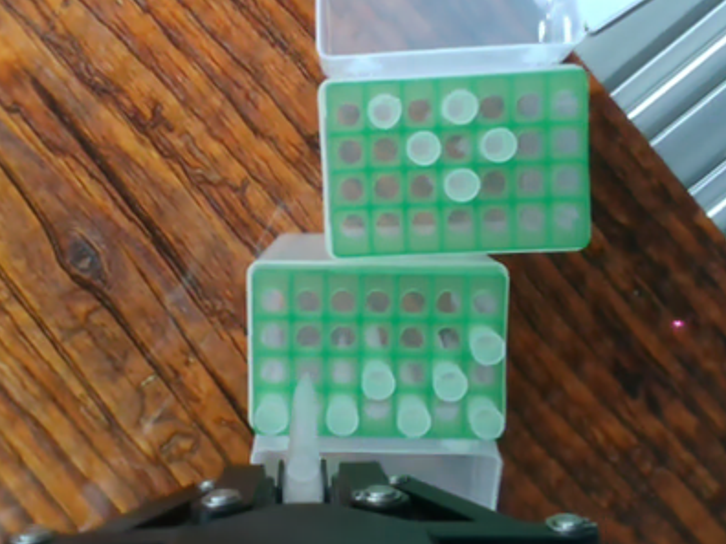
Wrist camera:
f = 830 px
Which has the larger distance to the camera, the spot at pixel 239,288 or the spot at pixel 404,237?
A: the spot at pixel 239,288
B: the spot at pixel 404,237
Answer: A
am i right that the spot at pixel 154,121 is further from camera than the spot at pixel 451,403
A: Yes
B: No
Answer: A
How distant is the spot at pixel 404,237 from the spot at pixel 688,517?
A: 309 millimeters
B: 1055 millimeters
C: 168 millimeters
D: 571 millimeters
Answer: A
